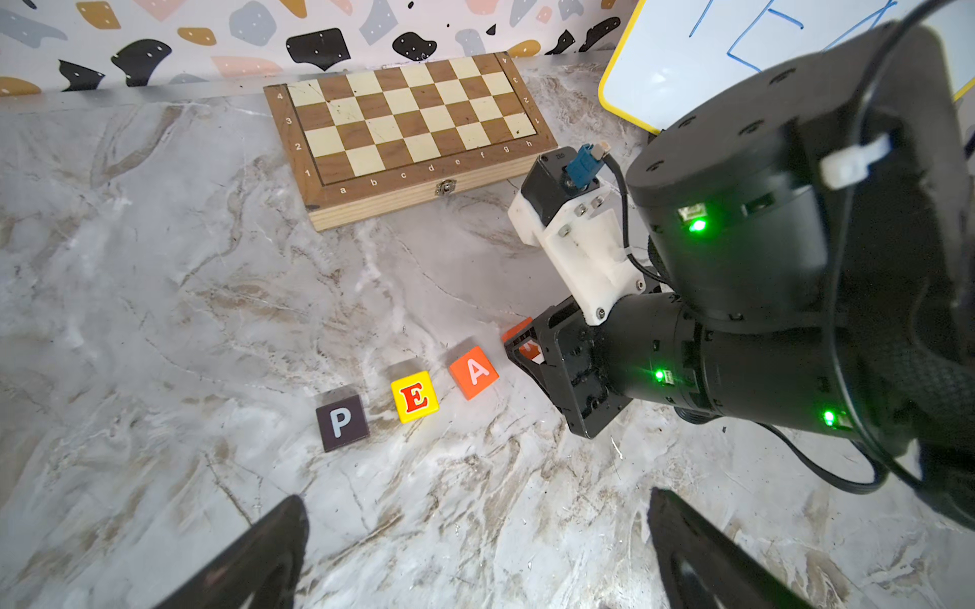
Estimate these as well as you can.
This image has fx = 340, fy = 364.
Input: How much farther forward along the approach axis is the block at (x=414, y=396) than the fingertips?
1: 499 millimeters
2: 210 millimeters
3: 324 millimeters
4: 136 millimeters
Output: 4
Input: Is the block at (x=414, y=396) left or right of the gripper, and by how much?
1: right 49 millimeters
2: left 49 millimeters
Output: 2
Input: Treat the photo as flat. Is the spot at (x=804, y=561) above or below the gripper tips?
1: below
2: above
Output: 1
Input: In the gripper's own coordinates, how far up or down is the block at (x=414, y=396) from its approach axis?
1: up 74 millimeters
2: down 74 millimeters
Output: 2
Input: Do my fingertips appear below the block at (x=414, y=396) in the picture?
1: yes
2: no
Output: 1
